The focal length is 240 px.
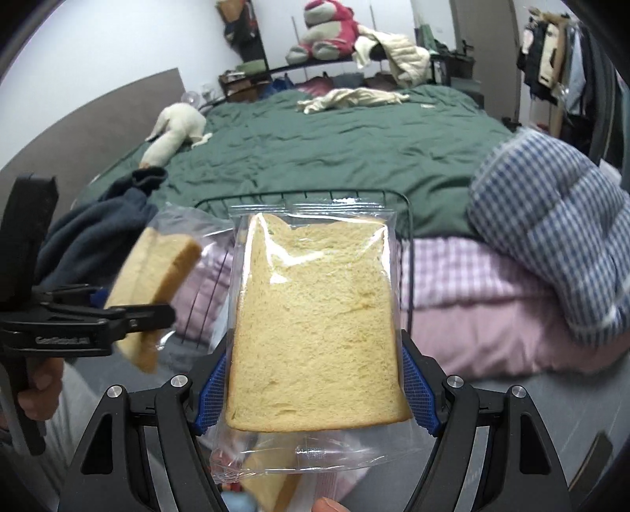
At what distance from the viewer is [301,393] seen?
9.7 centimetres

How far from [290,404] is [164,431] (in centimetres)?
5.9

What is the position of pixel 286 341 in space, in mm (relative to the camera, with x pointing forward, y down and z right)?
(109, 37, -13)

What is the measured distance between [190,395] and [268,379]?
1.54 inches

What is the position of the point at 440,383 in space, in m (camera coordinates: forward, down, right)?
(0.072, 0.045, 0.047)

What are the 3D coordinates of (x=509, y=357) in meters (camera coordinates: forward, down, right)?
(0.200, 0.113, 0.233)

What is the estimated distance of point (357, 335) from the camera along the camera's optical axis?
0.354 feet

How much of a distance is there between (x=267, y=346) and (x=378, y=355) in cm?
5.2

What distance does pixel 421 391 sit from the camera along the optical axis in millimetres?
76

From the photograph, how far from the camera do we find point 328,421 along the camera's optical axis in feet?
0.298

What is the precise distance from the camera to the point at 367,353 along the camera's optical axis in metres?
0.103

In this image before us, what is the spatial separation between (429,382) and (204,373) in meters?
0.087

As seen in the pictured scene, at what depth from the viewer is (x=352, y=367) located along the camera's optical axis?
0.101 meters

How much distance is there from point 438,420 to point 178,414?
85mm

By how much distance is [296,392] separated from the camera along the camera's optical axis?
0.098m

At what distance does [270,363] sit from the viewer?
0.104m

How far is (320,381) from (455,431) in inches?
2.50

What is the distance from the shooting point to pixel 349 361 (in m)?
0.102
